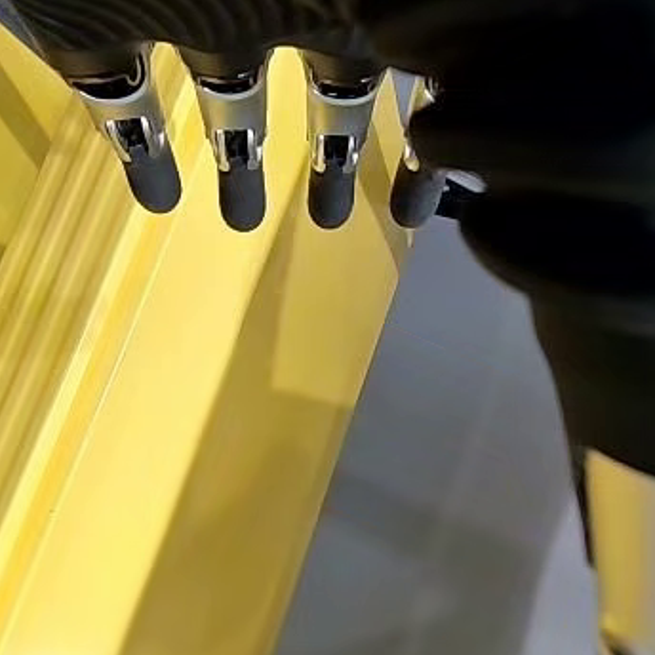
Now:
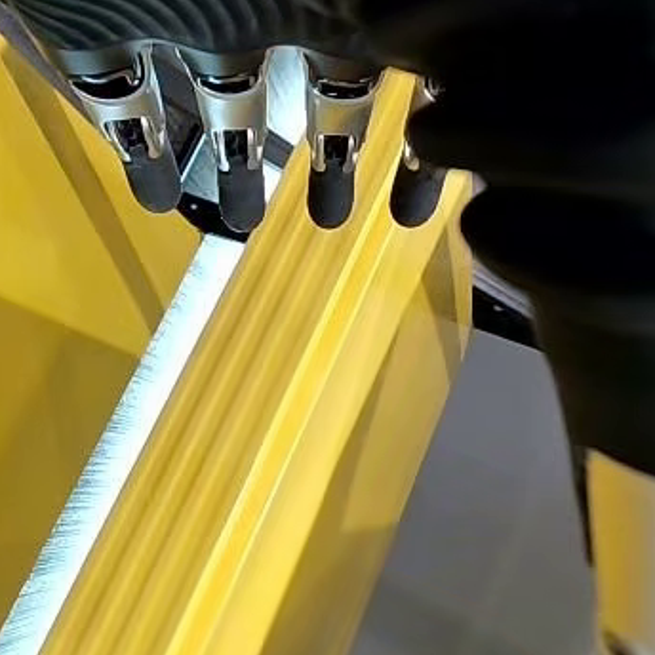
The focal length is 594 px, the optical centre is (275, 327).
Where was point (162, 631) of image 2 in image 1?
[33, 426]
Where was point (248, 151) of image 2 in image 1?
on the gripper
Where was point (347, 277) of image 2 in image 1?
hidden
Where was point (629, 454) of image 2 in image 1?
on the gripper
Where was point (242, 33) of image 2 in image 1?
on the gripper
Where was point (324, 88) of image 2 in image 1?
on the gripper
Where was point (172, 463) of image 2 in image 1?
[34, 265]
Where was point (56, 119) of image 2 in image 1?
out of view
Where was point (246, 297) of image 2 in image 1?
hidden
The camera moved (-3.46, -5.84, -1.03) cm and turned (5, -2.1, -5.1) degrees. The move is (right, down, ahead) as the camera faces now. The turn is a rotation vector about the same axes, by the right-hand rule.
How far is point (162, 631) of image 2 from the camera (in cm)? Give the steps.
Match in image 1: (33, 426)
Lens distortion: small
Without the rotation = (33, 426) rotated by (-5, 2.1, 5.1) degrees = (44, 457)
Parallax in y = 457 − 631 = -174 px
Pixels from centre = 457 − 327 = 130 px
Depth = (focal length × move down − pixels from centre × move ahead) ÷ parallax = (594 × (-5.84) − 130 × (-1.03)) ÷ (-174) = (-3468.96 − (-133.9)) ÷ (-174) = -3335.06 ÷ (-174) = 19.2 cm
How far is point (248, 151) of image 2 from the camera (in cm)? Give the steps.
Match in image 1: it moves with the camera, so can't triangulate
Depth ≈ 15.4 cm
